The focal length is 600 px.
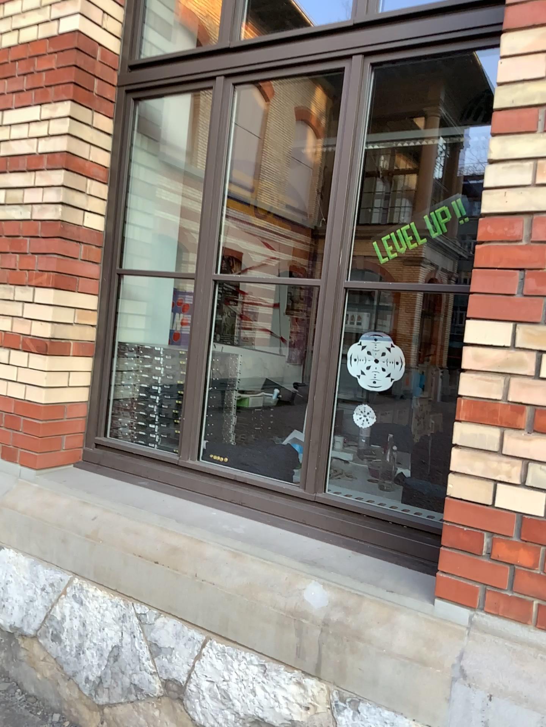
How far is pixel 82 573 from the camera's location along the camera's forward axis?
7.38ft

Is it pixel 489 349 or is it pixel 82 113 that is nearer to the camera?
pixel 489 349

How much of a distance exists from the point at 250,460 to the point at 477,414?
40.8 inches

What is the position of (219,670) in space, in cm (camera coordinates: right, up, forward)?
(-17, -100, 191)

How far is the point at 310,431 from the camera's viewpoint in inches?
85.2

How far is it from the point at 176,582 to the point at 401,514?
79 centimetres

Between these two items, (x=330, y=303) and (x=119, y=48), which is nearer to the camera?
(x=330, y=303)

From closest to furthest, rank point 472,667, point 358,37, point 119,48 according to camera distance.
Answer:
point 472,667 → point 358,37 → point 119,48

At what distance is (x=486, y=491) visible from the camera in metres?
1.61

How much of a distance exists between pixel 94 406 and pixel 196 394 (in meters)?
0.59

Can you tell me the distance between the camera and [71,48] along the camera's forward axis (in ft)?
8.38

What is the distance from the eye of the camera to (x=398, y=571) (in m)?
1.83

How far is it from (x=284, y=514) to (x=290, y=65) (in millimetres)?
1658

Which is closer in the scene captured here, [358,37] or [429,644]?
[429,644]

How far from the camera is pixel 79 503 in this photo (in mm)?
2352

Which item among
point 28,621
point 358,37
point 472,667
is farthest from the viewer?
point 28,621

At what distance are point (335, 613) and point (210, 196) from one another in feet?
5.16

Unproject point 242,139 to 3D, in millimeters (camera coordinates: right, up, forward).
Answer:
(-221, 1584, 4414)

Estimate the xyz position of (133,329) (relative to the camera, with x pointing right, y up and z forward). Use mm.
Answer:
(-703, 133, 3068)

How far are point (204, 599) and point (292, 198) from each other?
3649 millimetres

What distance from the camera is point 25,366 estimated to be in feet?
8.57

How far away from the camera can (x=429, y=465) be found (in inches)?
125

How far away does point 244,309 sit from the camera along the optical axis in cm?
452
